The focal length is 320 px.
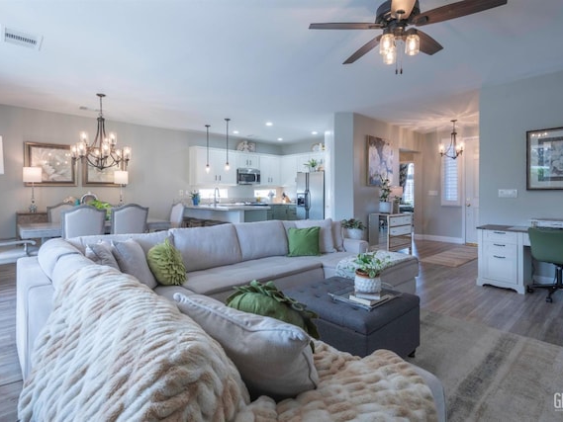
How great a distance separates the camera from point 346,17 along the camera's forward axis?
275 centimetres

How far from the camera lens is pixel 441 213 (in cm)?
773

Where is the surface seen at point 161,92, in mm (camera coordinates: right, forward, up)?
(-1737, 4564, 1722)

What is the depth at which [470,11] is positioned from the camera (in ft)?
6.88

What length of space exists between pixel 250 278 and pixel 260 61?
7.79ft

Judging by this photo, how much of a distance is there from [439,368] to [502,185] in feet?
10.7

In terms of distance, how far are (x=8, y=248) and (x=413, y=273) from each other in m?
5.99

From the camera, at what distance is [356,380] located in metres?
1.04

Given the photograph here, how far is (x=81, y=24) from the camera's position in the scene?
273cm

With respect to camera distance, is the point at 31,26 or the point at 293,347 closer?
the point at 293,347

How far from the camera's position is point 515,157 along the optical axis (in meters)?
4.30

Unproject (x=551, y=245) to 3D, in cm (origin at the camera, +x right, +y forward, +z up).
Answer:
(289, 345, -37)

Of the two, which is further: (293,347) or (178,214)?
(178,214)

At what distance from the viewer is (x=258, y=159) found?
8.65m

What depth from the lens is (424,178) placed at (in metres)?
8.01

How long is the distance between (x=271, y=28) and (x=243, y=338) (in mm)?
2771

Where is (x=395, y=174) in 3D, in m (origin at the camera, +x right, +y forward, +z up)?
(2.45, 6.88, 0.79)

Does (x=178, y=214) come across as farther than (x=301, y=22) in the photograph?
Yes

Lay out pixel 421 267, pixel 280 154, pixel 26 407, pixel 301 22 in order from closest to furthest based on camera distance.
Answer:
pixel 26 407 < pixel 301 22 < pixel 421 267 < pixel 280 154

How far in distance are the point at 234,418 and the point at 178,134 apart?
729 cm

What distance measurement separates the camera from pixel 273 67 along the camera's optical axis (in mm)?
3688

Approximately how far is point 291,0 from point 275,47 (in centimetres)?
76

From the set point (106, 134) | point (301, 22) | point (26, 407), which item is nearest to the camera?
point (26, 407)
